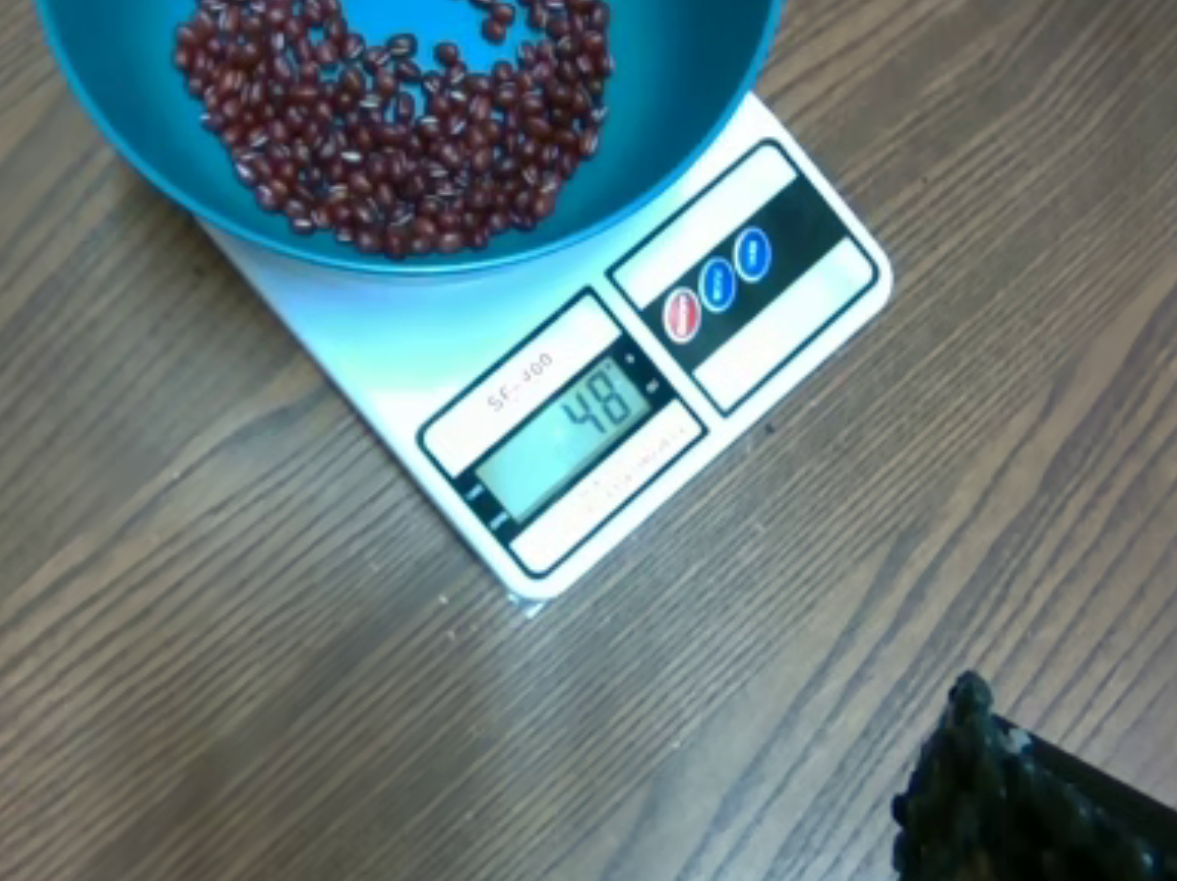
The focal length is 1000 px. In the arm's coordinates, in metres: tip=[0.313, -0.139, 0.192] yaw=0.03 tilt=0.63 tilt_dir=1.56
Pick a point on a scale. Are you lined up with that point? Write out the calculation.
Scale: at (657, 382)
Going straight down, the gripper lands at: (435, 635)
Error right in the image ≈ 0.064 m
Error up in the image ≈ 0.073 m
Image right, in the arm's axes = (cos(yaw), sin(yaw)) = (cos(0.03), sin(0.03)) = (1.000, 0.030)
Image up, in the arm's axes = (-sin(yaw), cos(yaw)) = (-0.030, 1.000)
Move = error right × image right + error up × image up = 0.064 × (1.000, 0.030) + 0.073 × (-0.030, 1.000) = (0.062, 0.075) m
New position = tip + move = (0.313, -0.139) + (0.062, 0.075) = (0.375, -0.064) m
Distance to move = √(0.062² + 0.075²) = 0.097 m
Lined up (within 0.02 m)? 0.097 ≥ 0.02, so no
